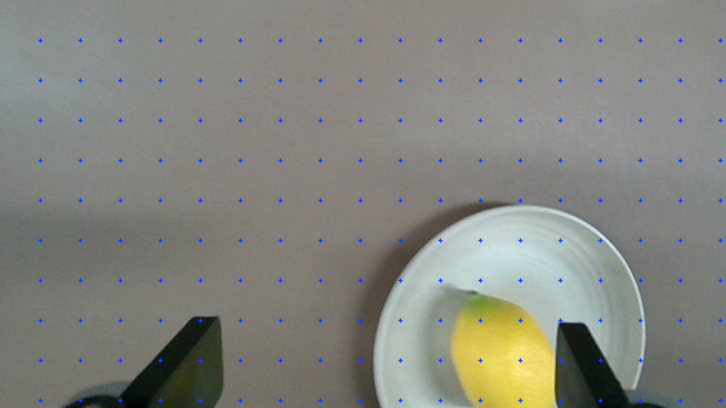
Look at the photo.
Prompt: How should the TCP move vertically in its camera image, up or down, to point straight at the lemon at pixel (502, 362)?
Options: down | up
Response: down

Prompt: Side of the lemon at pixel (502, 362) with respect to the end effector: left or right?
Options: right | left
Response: right

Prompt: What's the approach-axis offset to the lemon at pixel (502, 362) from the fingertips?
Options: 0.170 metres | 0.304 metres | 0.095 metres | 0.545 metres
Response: 0.170 metres

